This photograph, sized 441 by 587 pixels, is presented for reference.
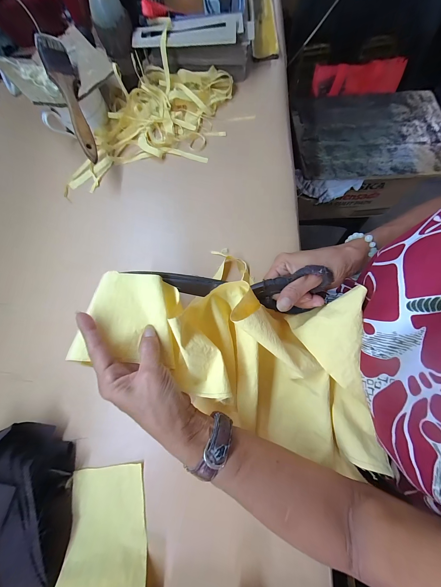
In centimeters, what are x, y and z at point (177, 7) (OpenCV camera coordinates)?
(-8.2, -55.2, 41.8)

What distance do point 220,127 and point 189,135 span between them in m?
0.056

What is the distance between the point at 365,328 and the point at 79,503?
0.389m

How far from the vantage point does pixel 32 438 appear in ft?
0.831

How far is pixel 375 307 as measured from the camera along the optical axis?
0.204 m

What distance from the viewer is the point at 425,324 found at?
167mm

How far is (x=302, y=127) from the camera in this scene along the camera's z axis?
1.834 ft

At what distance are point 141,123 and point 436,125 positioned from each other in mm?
714

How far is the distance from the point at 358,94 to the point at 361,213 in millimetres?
313

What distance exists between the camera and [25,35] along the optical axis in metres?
0.437

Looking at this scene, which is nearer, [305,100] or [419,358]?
[419,358]

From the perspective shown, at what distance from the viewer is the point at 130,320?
22.4cm

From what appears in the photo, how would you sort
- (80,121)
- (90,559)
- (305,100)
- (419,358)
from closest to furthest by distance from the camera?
1. (419,358)
2. (90,559)
3. (80,121)
4. (305,100)

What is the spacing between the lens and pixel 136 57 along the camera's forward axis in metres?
0.345

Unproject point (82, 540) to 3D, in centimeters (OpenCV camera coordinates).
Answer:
(-15.8, 28.4, 24.8)

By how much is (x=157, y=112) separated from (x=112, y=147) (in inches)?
3.80

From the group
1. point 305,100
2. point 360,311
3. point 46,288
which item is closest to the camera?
point 360,311

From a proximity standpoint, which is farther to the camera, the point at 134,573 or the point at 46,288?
the point at 46,288

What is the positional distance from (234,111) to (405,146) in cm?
45.8

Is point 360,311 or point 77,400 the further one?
point 77,400

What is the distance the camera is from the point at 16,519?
0.222 meters

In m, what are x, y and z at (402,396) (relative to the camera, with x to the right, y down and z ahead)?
(0.139, 0.079, 0.166)

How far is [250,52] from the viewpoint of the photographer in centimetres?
38.5
